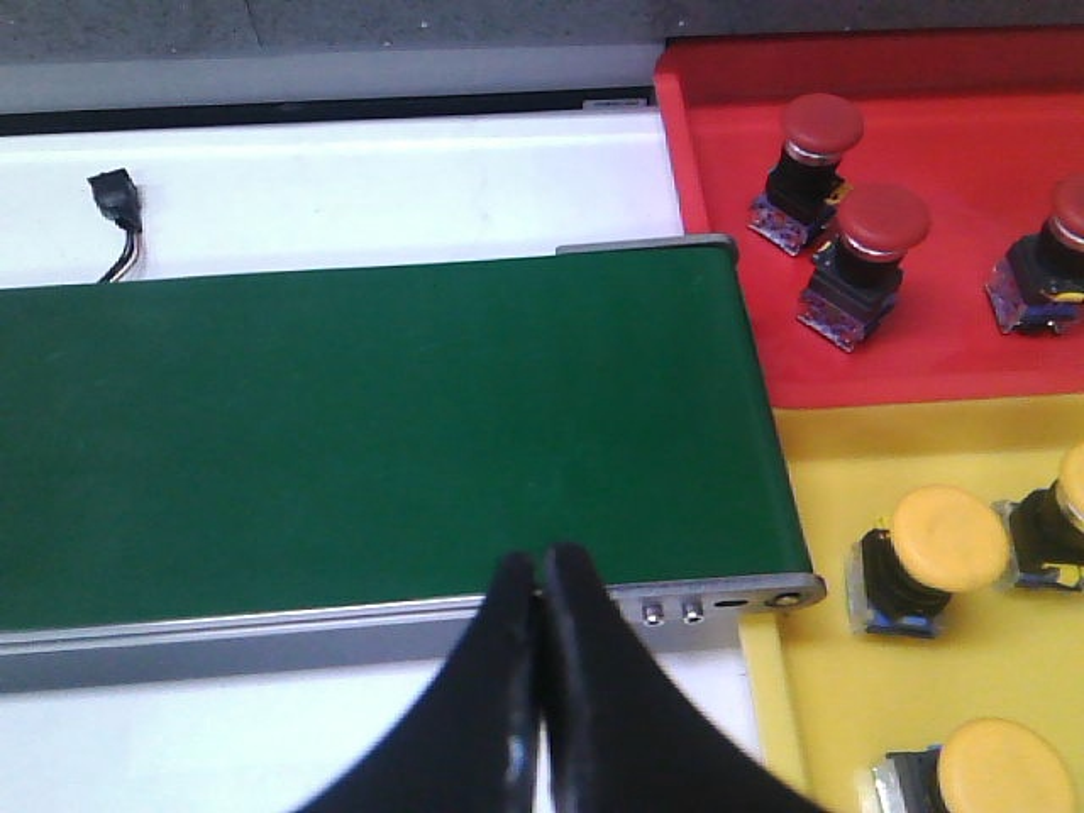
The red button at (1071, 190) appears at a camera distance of 36 centimetres.
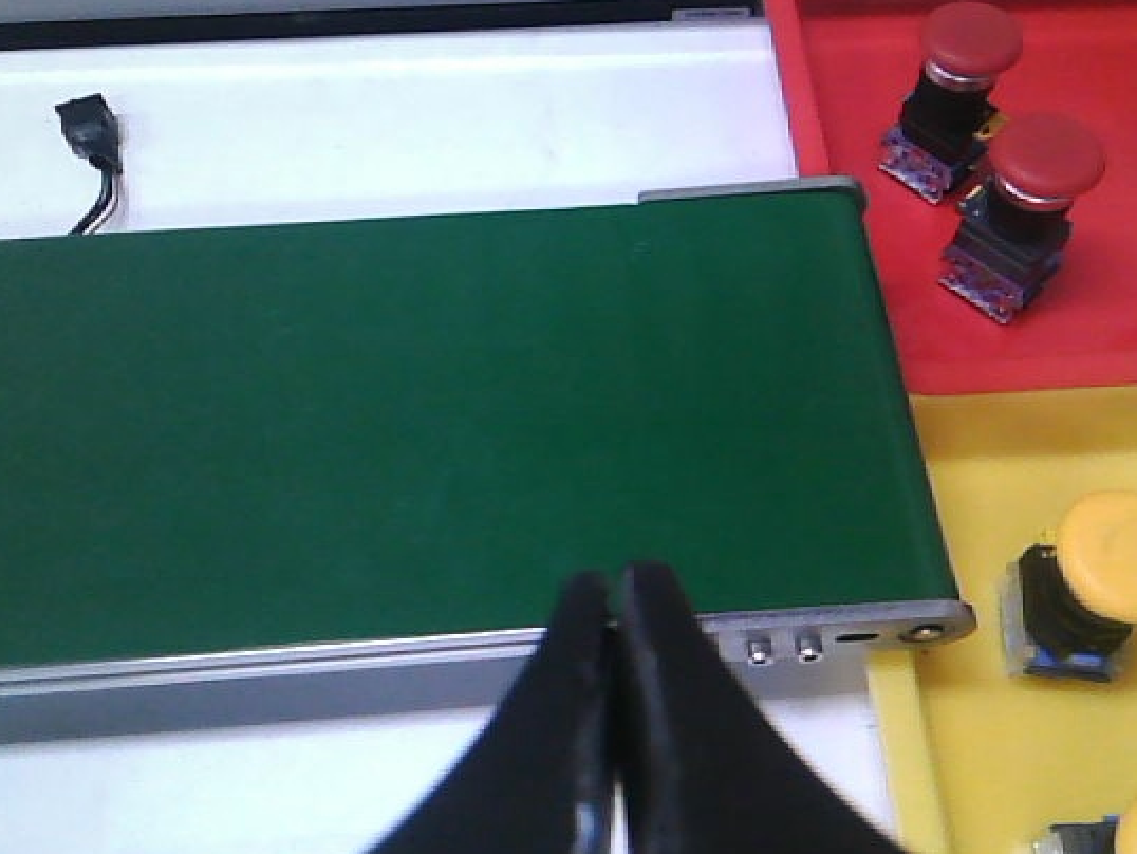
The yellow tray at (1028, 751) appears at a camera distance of 33 centimetres.
